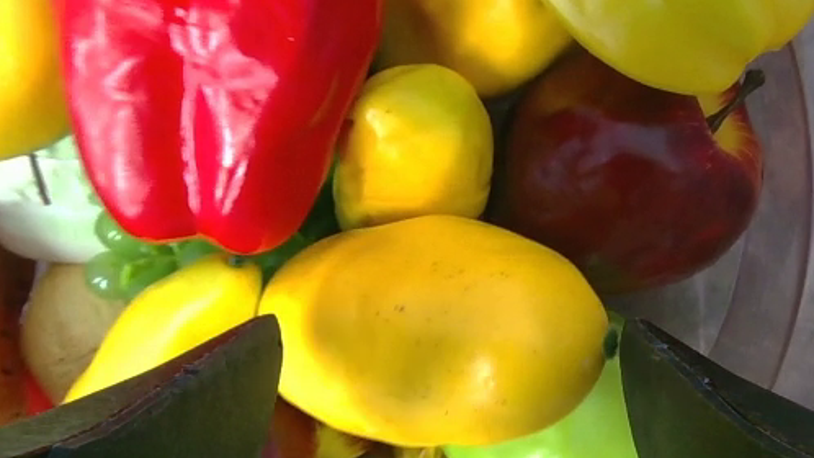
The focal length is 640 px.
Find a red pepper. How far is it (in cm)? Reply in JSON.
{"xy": [213, 46], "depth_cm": 13.1}
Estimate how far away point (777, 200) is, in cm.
16.6
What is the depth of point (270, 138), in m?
0.142
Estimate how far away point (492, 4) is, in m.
0.165
